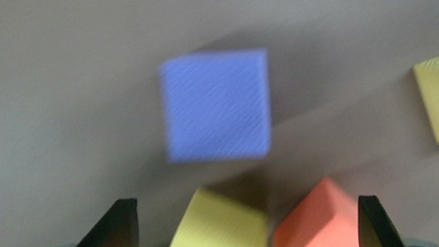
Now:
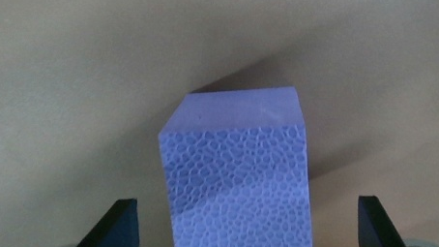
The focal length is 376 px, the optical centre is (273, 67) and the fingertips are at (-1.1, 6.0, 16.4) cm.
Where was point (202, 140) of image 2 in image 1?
[188, 70]
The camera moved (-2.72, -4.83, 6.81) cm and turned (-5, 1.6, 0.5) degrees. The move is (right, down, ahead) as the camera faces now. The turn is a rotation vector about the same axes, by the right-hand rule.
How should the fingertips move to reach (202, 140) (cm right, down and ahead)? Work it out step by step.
In image 1: (188, 70)
Lens distortion: small
With the camera's turn undone = (188, 70) rotated by (5, -1.6, -0.5) degrees = (176, 38)
Parallax in y = 38 − 140 = -102 px
Pixels from centre = 38 − 67 = -29 px
Depth = (focal length × move down − pixels from centre × move ahead) / parallax = (376 × (-4.83) − (-29) × 6.81) / (-102) = (-1816.08 − (-197.49)) / (-102) = -1618.59 / (-102) = 15.9 cm
Right of the camera = (x − centre x) × depth / focal length = (202 − 273) × 15.9 / 376 = -3.0 cm
Down from the camera = (y − centre y) × depth / focal length = (140 − 67) × 15.9 / 376 = 3.1 cm
Offset = (right, down, depth) − fingertips = (-3.0, 3.1, 15.9) − (-1.1, 6.0, 16.4) = (-1.9, -2.9, -0.5) cm
If I closed now, would that point be between the fingertips? no
